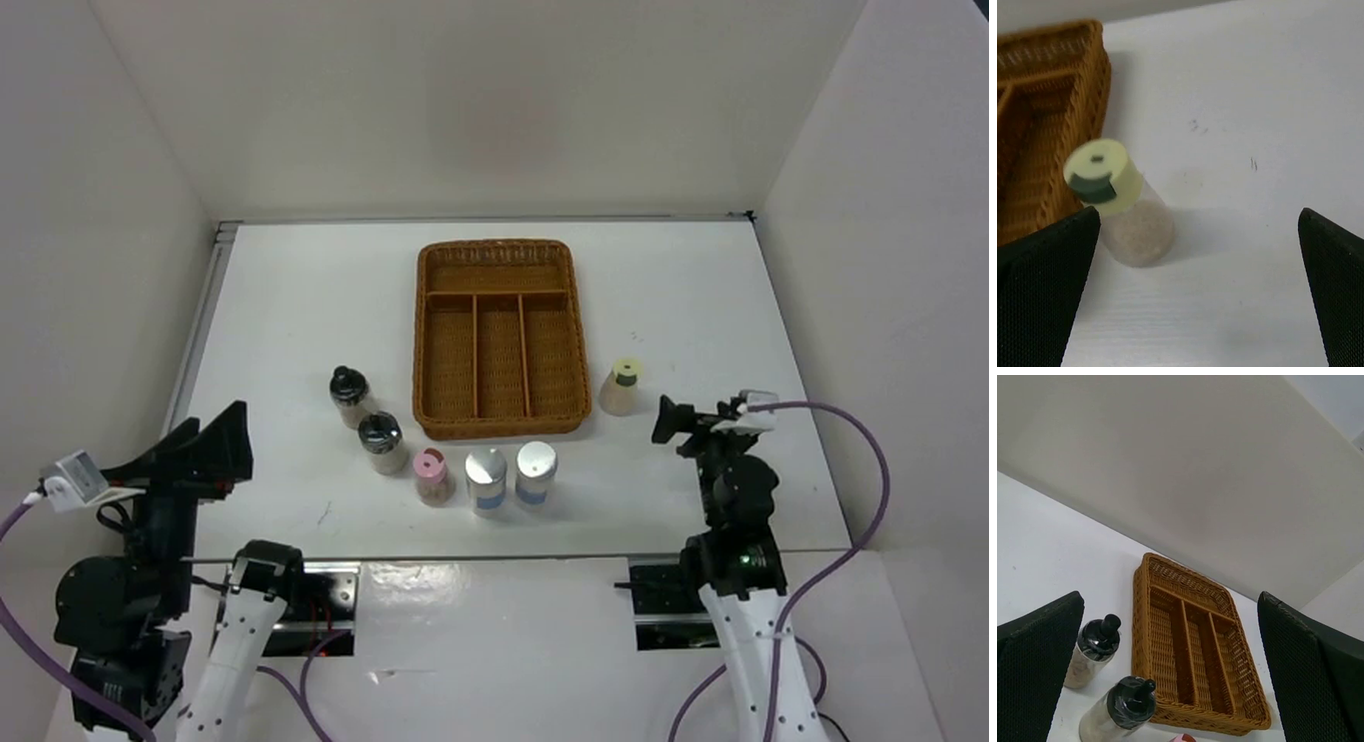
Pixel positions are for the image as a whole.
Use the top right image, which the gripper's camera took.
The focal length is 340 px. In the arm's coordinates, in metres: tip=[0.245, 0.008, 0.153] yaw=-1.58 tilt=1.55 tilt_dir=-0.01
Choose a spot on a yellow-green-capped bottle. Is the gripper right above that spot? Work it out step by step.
Yellow-green-capped bottle: at (1112, 200)
Spot straight below the gripper: (1237, 312)
Error right in the image ≈ -0.072 m
Error up in the image ≈ 0.051 m
Image right, in the arm's axes = (cos(yaw), sin(yaw)) = (cos(-1.58), sin(-1.58)) = (-0.009, -1.000)
Image up, in the arm's axes = (-sin(yaw), cos(yaw)) = (1.000, -0.009)
Move = error right * image right + error up * image up = -0.072 * (-0.009, -1.000) + 0.051 * (1.000, -0.009) = (0.052, 0.072) m
Target = tip + move = (0.245, 0.008) + (0.052, 0.072) = (0.297, 0.080) m
Distance to move = sqrt(0.052^2 + 0.072^2) = 0.089 m
Lined up (within 0.02 m)? 0.089 >= 0.02, so no
